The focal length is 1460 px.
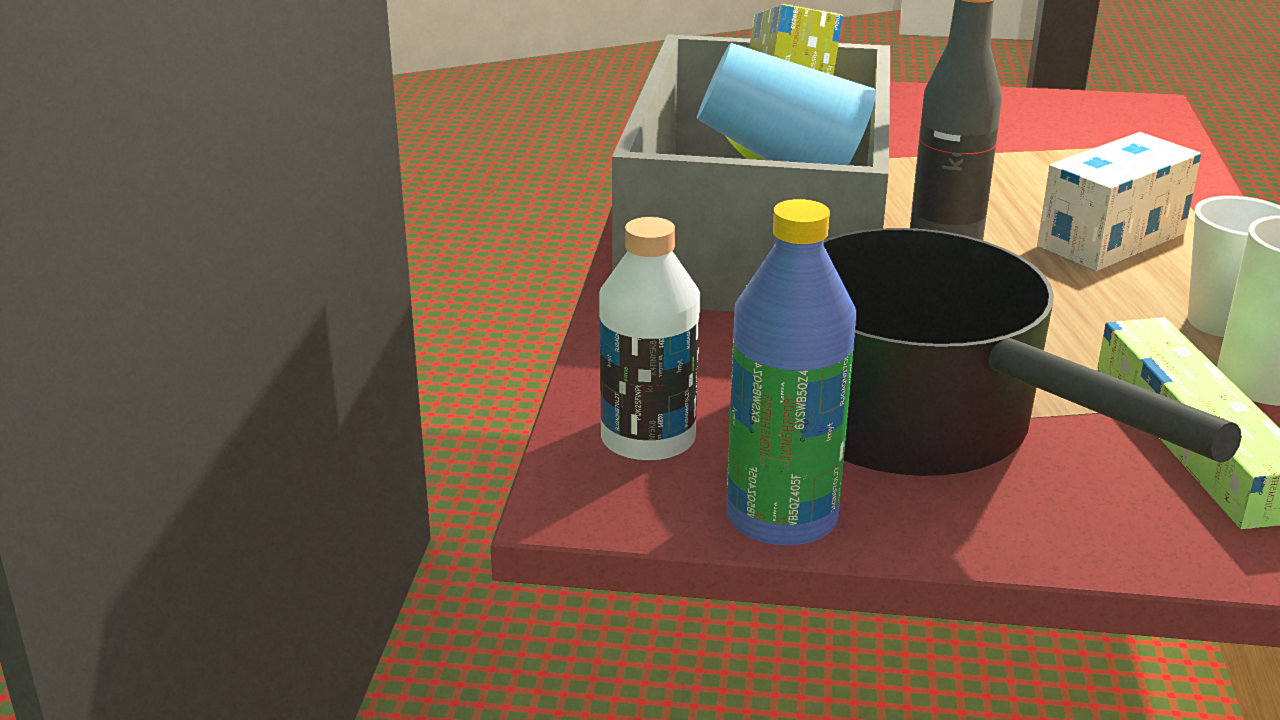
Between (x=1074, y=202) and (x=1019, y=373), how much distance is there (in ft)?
1.185

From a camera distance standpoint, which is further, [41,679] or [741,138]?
[741,138]

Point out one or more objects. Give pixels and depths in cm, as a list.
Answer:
- cup (786, 108): 107.5 cm
- box (1208, 390): 93.9 cm

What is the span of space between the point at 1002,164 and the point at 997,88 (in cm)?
26.6

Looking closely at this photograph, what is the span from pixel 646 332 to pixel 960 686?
101.2 centimetres

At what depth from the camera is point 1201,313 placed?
1.082 m

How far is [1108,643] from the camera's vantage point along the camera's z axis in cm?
180.5

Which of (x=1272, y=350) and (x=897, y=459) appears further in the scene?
(x=1272, y=350)

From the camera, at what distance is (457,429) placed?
222.5 centimetres

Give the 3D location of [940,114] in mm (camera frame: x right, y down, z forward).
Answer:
(231, -188, 1119)

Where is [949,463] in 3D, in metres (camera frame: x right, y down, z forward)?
(0.195, 0.065, 0.917)

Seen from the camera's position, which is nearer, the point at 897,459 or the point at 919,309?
the point at 897,459

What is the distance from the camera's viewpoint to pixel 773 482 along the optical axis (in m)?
0.837

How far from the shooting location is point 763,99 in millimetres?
1076

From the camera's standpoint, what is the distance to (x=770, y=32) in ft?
4.007

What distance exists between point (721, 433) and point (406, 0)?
285.9 centimetres

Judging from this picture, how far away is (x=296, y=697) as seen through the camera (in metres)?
1.472

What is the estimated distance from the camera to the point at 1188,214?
122.9 centimetres
